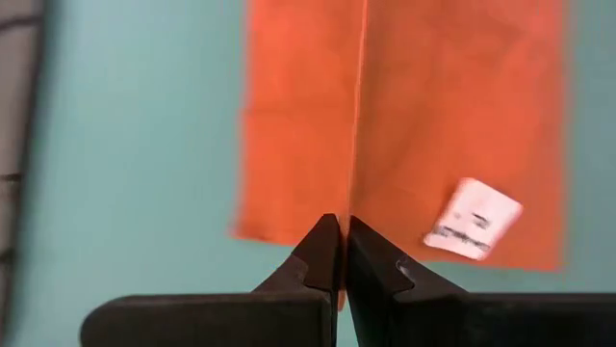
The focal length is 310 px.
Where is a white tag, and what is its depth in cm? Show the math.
Position in the image: (472, 221)
Opposite edges: (454, 253), (495, 189)
Span in pixels = √((495 - 454)² + (253 - 189)²) = 76 px
Physical span ≈ 5.4 cm
Distance = focal length · physical span / span in pixels = 310 · 5.4 / 76 = 22.0 cm
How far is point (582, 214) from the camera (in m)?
0.21
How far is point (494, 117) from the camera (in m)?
0.23
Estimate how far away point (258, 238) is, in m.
0.28
